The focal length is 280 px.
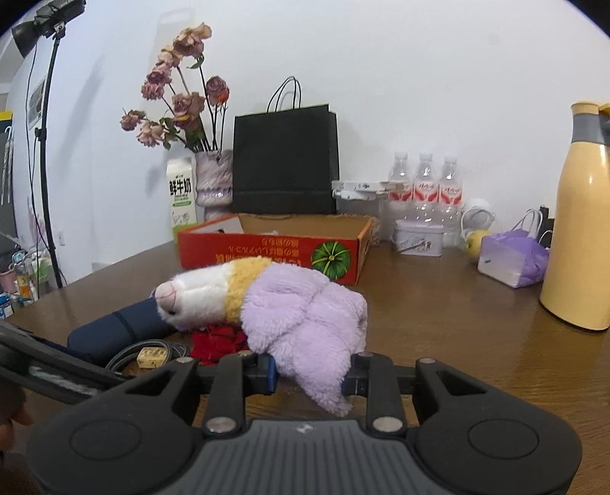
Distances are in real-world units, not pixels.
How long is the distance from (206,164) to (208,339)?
1.883 feet

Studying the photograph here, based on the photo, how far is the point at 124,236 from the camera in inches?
39.94

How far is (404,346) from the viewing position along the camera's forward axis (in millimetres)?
265

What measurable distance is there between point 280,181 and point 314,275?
549 mm

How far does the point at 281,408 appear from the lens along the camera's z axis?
193 millimetres

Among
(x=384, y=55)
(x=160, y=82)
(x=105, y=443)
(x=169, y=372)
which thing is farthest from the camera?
(x=384, y=55)

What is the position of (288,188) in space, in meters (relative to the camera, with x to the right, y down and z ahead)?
(-0.040, -0.199, 0.635)

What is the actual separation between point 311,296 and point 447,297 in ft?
1.03

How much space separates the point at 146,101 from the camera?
0.79m

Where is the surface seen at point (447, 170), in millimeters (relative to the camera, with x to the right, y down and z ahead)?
(341, -251, 590)

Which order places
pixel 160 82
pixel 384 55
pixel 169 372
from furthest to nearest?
pixel 384 55 → pixel 160 82 → pixel 169 372

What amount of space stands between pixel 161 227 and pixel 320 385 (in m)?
1.01

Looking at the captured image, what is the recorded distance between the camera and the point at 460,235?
61.9 centimetres

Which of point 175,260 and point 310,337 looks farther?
point 175,260

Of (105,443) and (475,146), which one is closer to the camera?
(105,443)

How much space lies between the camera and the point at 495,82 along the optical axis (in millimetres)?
477

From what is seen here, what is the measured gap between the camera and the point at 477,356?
0.23 meters

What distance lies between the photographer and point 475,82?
1.634 ft

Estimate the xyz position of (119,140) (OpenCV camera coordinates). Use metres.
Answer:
(-0.757, -0.546, 0.874)

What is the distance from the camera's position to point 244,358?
0.324 ft

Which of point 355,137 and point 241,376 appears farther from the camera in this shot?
point 355,137

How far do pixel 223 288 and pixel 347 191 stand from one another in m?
0.45

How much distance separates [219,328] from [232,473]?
0.20 meters
